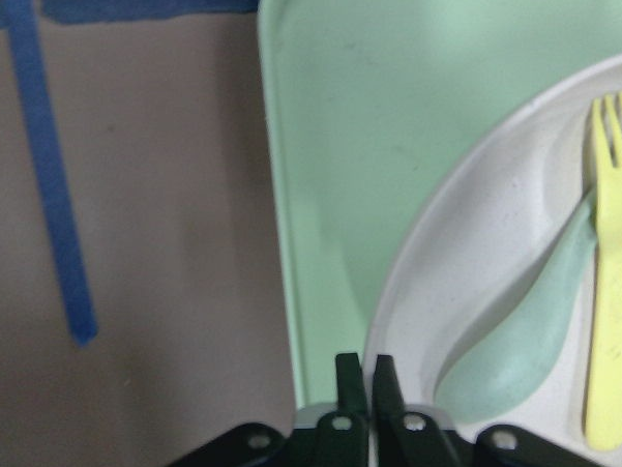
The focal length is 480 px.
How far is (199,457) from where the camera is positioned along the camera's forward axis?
99 mm

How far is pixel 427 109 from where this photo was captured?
222 mm

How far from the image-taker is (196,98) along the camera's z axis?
20.2 centimetres

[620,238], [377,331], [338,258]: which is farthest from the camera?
[338,258]

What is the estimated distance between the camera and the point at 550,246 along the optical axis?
0.584 feet

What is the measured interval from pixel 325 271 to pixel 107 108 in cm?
11.6

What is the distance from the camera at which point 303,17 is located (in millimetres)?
202

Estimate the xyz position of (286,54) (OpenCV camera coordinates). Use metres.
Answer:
(-0.010, -0.075, 0.203)

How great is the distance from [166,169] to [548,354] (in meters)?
0.17

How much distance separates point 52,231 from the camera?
19.9cm

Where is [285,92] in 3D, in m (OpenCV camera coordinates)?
(-0.011, -0.060, 0.206)

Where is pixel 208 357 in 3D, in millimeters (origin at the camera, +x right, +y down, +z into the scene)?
(-47, 57, 222)

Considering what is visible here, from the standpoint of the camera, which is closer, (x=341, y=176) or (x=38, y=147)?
(x=38, y=147)

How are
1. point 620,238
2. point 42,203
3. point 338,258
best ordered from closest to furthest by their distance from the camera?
point 620,238 < point 42,203 < point 338,258

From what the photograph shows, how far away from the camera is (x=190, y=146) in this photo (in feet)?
0.67

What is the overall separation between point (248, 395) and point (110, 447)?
0.07 metres

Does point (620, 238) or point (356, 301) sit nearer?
point (620, 238)

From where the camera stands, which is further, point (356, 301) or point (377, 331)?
point (356, 301)

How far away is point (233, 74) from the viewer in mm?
203

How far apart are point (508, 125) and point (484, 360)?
88 millimetres

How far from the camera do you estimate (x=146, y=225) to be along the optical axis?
20.7cm

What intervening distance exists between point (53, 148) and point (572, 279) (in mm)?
207

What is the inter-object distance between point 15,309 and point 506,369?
19.6 cm
